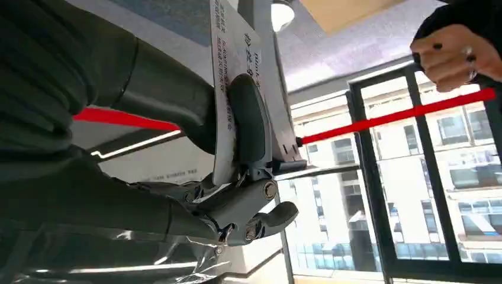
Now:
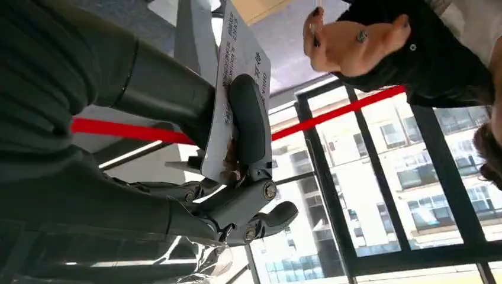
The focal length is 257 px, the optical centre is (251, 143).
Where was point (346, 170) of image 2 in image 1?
[393, 164]
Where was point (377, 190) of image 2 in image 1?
[425, 187]
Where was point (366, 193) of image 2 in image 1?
[412, 189]
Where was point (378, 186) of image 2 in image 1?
[428, 183]
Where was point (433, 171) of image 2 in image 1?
[495, 173]
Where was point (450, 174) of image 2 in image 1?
out of view
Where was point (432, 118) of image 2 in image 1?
out of view
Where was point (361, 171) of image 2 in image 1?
[409, 165]
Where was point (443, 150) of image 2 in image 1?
out of view
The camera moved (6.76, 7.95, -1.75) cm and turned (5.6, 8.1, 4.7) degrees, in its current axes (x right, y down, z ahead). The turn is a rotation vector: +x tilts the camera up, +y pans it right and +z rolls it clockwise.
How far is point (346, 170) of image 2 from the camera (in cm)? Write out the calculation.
In image 1: (393, 164)
Lens distortion: small
With the camera's turn undone = (393, 164) rotated by (-5.6, -8.1, -4.7) degrees = (352, 178)
Parallax in y = 178 − 170 = 8 px, too small to triangulate
Depth by eye ≈ 335.2 cm
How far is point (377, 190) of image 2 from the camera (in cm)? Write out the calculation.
In image 1: (425, 187)
Lens distortion: small
With the camera's turn undone = (425, 187) rotated by (-5.6, -8.1, -4.7) degrees = (383, 196)
Parallax in x = 383 − 377 = 6 px, too small to triangulate
Depth by eye ≈ 314.4 cm
